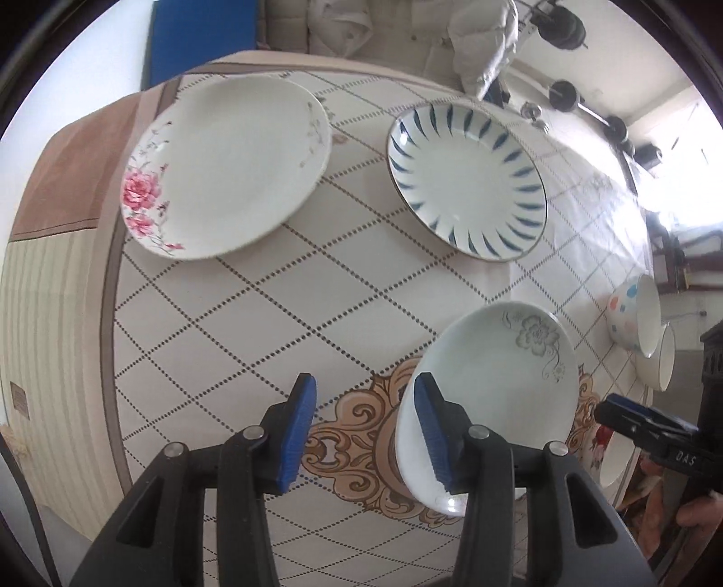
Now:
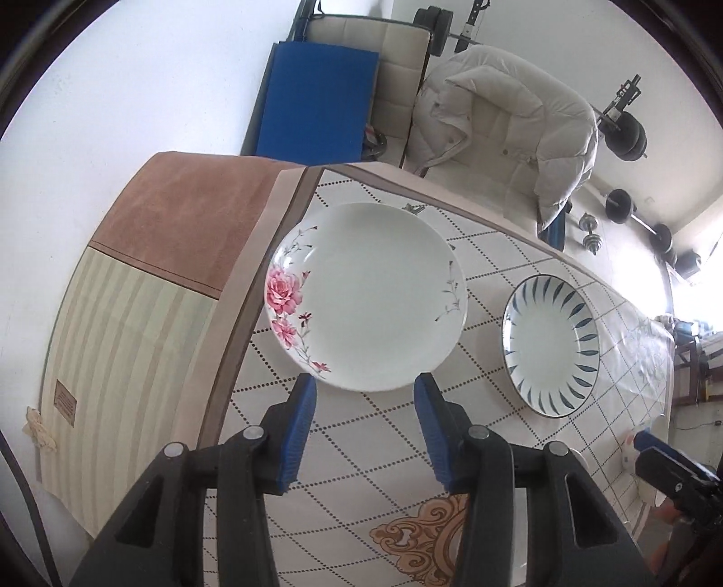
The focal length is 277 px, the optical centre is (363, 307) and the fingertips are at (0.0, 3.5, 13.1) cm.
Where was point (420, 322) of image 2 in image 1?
[281, 172]
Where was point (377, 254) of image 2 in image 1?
[231, 124]
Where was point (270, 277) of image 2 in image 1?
[126, 180]
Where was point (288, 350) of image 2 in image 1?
[141, 240]
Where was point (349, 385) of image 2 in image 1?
[203, 258]
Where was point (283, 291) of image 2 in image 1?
[142, 189]
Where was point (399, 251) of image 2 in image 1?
[253, 114]
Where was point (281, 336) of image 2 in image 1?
[135, 229]
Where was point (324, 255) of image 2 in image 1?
[179, 144]
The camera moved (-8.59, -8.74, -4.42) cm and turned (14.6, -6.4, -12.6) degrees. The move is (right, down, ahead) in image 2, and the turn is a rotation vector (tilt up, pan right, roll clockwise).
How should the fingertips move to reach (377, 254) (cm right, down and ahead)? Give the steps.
In image 1: (231, 124)
Lens distortion: too large to triangulate
Estimated depth ≈ 31.5 cm
Right of the camera = (x - centre x) * depth / focal length = (377 - 363) * 31.5 / 277 = 1.6 cm
Down from the camera = (y - centre y) * depth / focal length = (254 - 307) * 31.5 / 277 = -6.0 cm
Offset = (right, down, depth) - fingertips = (1.6, -6.0, 31.5) - (0.0, 3.5, 13.1) = (1.6, -9.5, 18.4) cm
Between the fingers? no
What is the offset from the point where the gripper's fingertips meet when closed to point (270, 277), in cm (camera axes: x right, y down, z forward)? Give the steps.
In image 1: (126, 180)
Lens distortion: too large to triangulate
Estimated depth ≈ 27.3 cm
Right of the camera ≈ -9.6 cm
Down from the camera ≈ -3.1 cm
Offset = (right, down, depth) - fingertips = (-9.6, -3.1, 27.3) - (0.0, 3.5, 13.1) = (-9.6, -6.6, 14.2) cm
Between the fingers? no
